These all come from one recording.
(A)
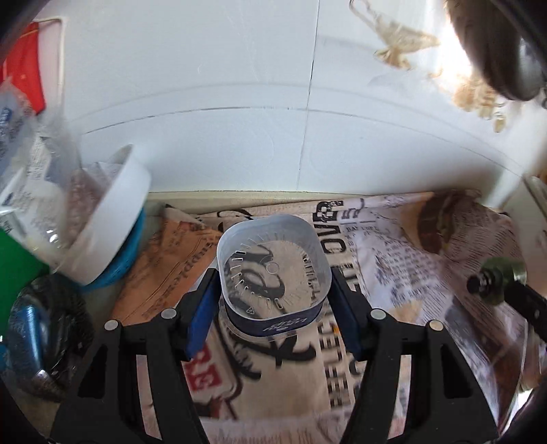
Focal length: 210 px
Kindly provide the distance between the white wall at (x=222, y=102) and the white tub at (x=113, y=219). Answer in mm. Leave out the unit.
173

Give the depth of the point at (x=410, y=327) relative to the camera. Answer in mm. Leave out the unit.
65

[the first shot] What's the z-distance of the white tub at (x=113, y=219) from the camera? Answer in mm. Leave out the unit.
155

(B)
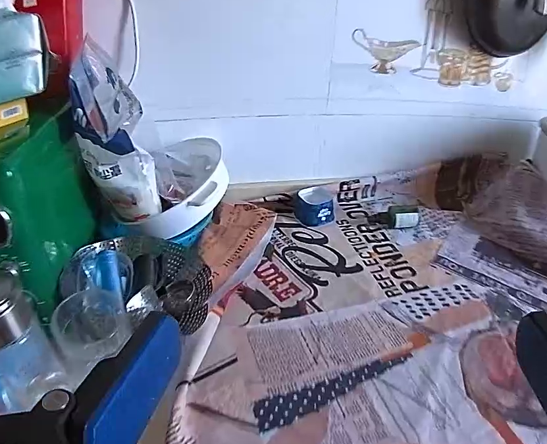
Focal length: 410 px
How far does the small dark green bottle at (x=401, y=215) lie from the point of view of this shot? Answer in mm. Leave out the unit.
632

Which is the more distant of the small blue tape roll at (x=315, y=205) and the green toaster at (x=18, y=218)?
small blue tape roll

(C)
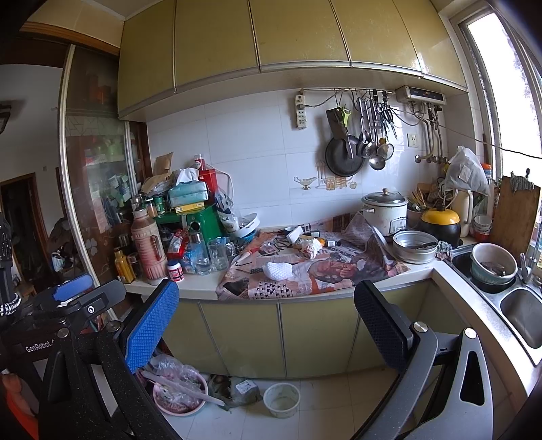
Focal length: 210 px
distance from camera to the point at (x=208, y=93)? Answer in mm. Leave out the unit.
845

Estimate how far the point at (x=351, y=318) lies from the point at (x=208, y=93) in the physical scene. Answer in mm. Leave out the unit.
1200

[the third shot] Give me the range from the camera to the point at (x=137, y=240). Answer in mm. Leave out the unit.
706

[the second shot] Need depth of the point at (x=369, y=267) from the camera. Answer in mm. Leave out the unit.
572

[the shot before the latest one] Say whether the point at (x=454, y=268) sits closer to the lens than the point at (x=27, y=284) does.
no

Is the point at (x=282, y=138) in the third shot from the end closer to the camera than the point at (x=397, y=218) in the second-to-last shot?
yes

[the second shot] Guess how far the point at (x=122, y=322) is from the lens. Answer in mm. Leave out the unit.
341

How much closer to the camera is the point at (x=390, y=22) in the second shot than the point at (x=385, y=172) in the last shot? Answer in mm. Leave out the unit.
445

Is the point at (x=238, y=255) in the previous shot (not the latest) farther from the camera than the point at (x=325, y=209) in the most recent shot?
no

